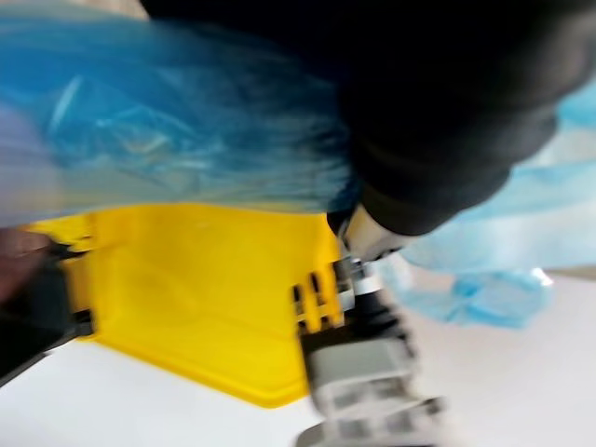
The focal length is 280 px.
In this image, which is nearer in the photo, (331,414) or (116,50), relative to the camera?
(116,50)

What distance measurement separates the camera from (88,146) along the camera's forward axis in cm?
9.6

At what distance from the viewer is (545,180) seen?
8.53 inches

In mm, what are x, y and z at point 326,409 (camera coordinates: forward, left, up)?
(134, -9, -84)

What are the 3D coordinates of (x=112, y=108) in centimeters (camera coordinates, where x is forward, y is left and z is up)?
(9.2, 6.4, 4.0)

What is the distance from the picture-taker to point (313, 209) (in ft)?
0.419

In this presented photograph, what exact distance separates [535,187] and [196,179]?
0.245 m

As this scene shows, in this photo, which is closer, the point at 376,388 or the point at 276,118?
the point at 276,118

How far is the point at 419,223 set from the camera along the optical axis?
0.279 ft

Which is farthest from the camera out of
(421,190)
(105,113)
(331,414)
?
(331,414)

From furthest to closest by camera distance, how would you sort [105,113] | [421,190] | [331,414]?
[331,414]
[105,113]
[421,190]

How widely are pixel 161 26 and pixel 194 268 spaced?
0.281m

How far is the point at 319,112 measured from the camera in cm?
9.4

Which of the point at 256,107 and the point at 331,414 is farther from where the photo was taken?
the point at 331,414

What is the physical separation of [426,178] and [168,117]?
0.087 meters

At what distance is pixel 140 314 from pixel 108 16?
353 millimetres

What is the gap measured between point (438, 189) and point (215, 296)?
0.307 meters

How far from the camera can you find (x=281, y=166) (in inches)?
4.34

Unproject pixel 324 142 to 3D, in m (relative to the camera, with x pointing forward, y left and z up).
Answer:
(0.100, -0.006, 0.031)

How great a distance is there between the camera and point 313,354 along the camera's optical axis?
6.19 inches

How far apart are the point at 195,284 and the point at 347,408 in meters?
0.251

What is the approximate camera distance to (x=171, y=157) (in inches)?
4.09

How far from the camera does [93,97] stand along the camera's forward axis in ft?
0.297
